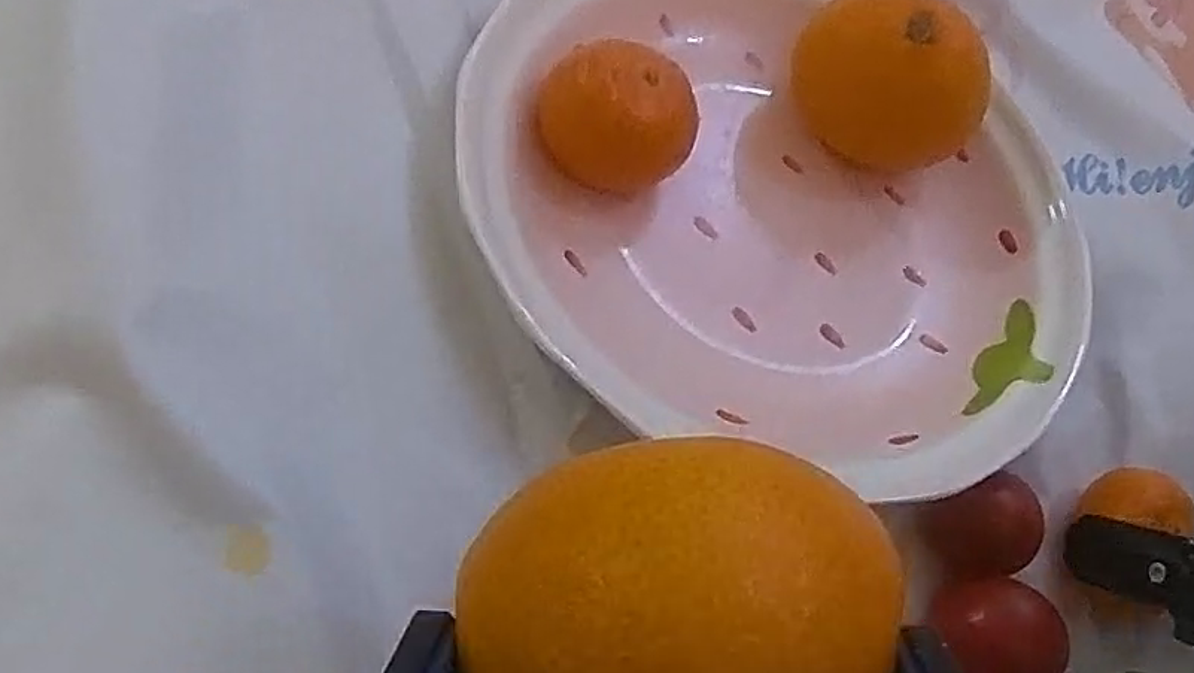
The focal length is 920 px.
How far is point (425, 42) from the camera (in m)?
0.242
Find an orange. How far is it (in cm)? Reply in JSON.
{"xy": [671, 618], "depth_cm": 9.7}
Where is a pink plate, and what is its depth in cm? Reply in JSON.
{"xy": [895, 335], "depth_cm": 27.0}
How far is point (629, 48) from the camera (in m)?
0.238
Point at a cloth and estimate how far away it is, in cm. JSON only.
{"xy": [175, 382], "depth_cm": 17.3}
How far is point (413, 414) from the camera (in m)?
0.208
